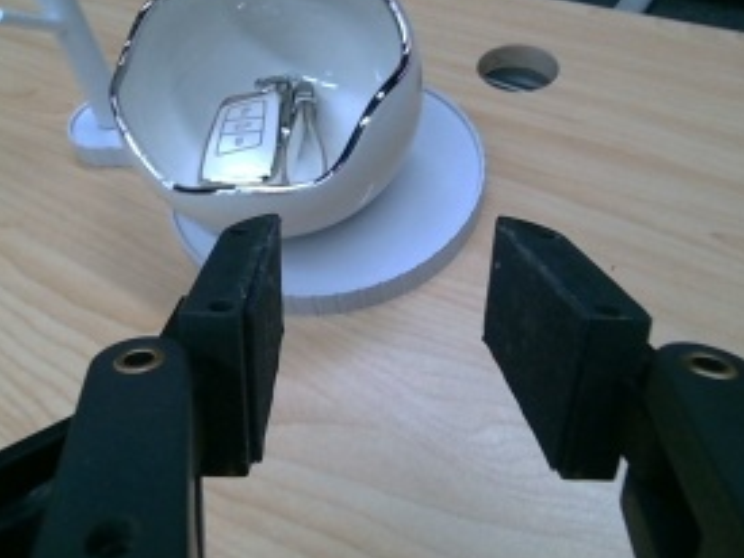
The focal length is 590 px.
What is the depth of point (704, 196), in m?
0.290
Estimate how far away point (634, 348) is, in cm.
7.4
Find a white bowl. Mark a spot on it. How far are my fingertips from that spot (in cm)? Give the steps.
Where the fingertips would meet: at (383, 277), depth ≈ 11.2 cm
White bowl: at (280, 9), depth ≈ 29.9 cm
Forward = object depth - fingertip depth = 29.9 - 11.2 = 18.7 cm
Right of the fingertips ≈ -3.8 cm
Down from the fingertips ≈ -12.5 cm
Total distance = sqrt(forward^2 + right^2 + down^2) = sqrt(18.7^2 + (-3.8)^2 + (-12.5)^2) = 22.8 cm
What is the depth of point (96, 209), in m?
0.336
